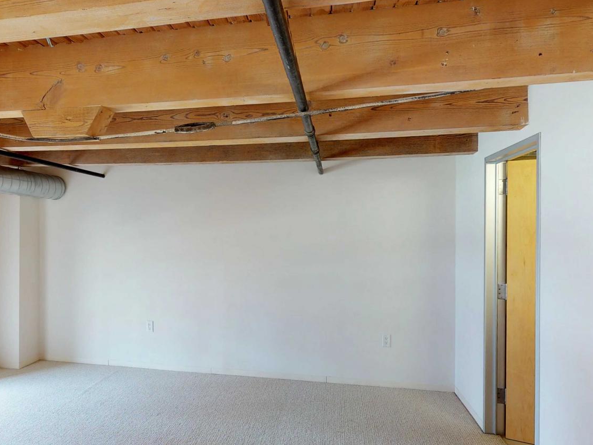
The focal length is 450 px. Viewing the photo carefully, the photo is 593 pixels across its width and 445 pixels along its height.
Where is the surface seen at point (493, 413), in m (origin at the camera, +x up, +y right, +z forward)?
(-1.42, 1.40, 3.55)

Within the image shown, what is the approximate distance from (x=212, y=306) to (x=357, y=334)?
147cm

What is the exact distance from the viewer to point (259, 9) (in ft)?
3.76

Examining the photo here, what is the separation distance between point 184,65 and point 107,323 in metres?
3.71

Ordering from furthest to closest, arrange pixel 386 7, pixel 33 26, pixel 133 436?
pixel 133 436, pixel 386 7, pixel 33 26

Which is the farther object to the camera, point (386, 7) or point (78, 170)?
point (78, 170)

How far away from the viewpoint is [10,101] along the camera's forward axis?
1.92 meters

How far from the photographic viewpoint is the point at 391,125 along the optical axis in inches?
108

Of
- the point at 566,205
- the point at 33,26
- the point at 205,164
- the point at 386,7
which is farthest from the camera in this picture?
the point at 205,164

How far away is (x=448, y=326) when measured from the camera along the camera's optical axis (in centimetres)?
437

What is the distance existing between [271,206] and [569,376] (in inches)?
111

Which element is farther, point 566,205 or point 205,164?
point 205,164

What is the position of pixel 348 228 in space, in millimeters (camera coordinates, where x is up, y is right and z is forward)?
(-64, 442, 4438)

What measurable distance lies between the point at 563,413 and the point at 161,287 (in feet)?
11.6

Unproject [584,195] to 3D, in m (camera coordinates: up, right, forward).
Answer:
(0.11, 1.24, 2.21)

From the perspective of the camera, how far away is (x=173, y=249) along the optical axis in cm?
461

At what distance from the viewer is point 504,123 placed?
279 cm

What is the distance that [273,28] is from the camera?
1129mm

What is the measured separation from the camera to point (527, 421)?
3528mm

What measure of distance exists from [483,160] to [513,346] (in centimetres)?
139

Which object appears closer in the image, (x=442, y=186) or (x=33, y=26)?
(x=33, y=26)

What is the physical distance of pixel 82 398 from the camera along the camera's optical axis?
147 inches

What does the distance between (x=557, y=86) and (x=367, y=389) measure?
2990 mm
